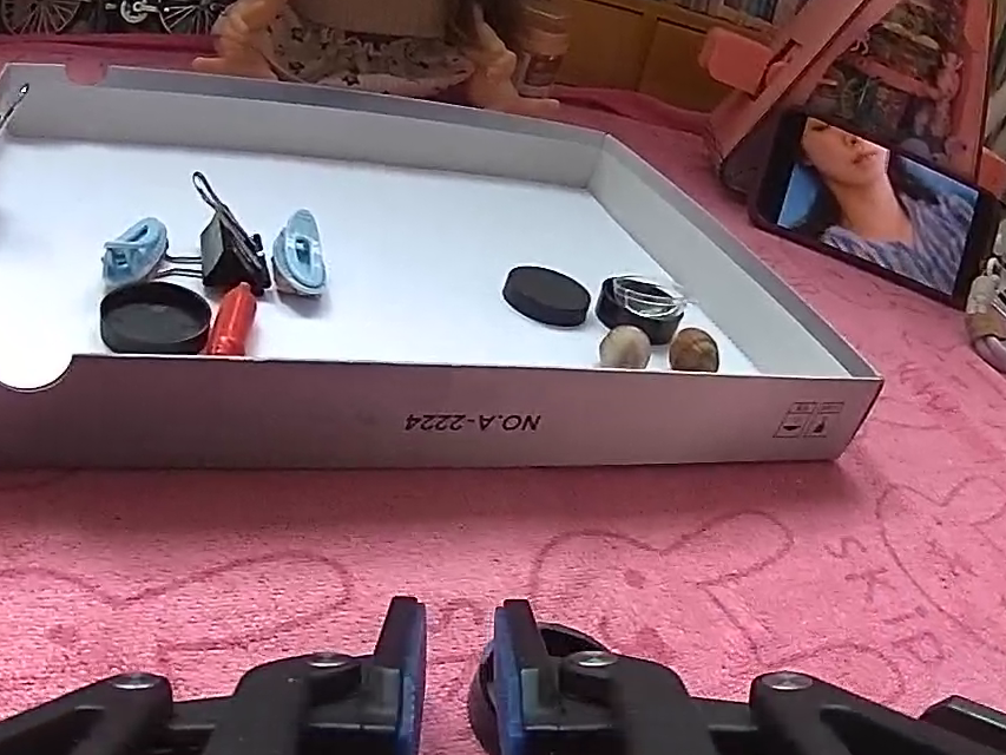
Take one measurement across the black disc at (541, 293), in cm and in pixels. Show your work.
True span ≈ 3.3 cm
Endpoints: (505, 282), (587, 309)
Span in pixels = sqrt((587 - 505)^2 + (309 - 282)^2) = 86 px
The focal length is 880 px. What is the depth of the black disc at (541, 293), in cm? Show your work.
Distance from the camera = focal length * true span / span in pixels = 880 * 3.3 / 86 = 33.8 cm
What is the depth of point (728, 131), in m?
0.545
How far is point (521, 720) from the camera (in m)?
0.100
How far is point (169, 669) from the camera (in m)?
0.164
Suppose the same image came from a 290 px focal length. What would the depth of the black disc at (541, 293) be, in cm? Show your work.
Distance from the camera = focal length * true span / span in pixels = 290 * 3.3 / 86 = 11.1 cm
